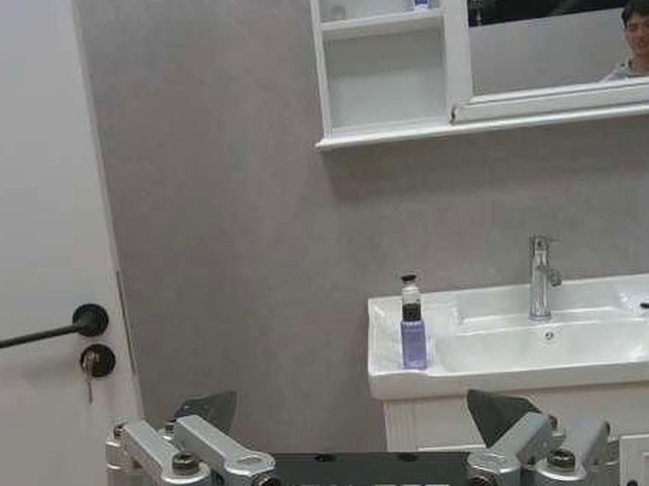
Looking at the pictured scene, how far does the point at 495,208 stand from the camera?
51.58 inches

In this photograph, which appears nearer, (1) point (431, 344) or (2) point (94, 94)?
(1) point (431, 344)

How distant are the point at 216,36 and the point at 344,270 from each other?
0.624m

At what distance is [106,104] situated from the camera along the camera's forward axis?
135.4 cm

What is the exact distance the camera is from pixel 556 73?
1.197 metres

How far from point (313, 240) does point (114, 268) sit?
0.602 metres

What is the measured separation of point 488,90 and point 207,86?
639mm

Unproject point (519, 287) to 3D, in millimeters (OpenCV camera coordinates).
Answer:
(462, 106, 1312)

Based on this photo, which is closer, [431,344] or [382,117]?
[431,344]

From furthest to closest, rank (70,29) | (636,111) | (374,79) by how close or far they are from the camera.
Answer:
(374,79) > (636,111) > (70,29)

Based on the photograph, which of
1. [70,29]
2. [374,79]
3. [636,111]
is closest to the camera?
[70,29]

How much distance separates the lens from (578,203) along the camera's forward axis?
1294 mm

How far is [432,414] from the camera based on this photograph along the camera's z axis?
909 millimetres

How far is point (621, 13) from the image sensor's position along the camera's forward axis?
45.97 inches

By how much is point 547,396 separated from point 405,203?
0.582 meters

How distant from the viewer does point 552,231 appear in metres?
1.305

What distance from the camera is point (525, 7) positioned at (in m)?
1.182

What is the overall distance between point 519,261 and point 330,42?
67.3 centimetres

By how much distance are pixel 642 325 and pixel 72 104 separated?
1.169 meters

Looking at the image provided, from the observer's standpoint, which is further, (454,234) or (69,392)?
(454,234)

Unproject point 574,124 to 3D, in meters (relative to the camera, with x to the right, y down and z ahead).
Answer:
(0.565, -0.267, 1.275)

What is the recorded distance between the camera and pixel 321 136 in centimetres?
132.6

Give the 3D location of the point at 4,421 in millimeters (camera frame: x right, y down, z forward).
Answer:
(-497, 278, 847)
